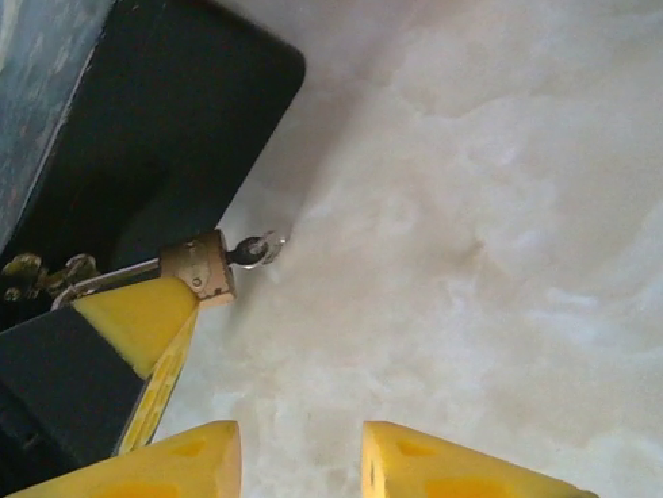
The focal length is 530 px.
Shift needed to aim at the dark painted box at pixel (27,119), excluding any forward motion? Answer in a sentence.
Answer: Translate 99 millimetres left and 30 millimetres up.
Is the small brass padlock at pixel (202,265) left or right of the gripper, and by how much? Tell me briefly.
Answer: About 38 millimetres left, I think.
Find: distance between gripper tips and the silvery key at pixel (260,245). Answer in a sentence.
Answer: Distance is 125 millimetres.
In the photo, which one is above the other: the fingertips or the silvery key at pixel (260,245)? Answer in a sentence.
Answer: The silvery key at pixel (260,245) appears above the fingertips in the photo.
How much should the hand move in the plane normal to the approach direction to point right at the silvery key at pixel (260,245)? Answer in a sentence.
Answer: It's 17 millimetres left and 22 millimetres down.
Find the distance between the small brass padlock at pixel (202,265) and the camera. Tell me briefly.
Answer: 198 millimetres or so.
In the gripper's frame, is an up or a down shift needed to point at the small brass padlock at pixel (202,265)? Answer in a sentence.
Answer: It's down in the gripper's frame.
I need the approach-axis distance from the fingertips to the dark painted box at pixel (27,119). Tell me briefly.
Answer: 119 millimetres.
